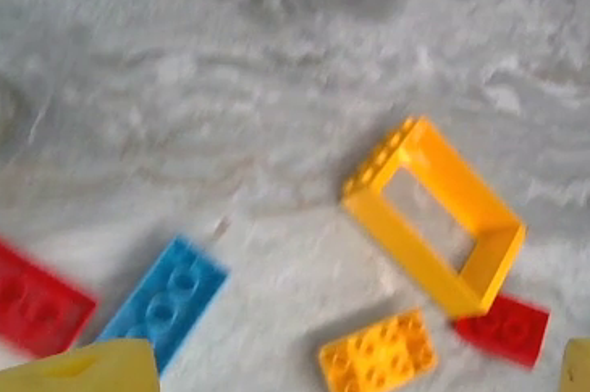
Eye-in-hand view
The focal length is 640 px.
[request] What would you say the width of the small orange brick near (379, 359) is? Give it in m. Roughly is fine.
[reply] 0.03 m
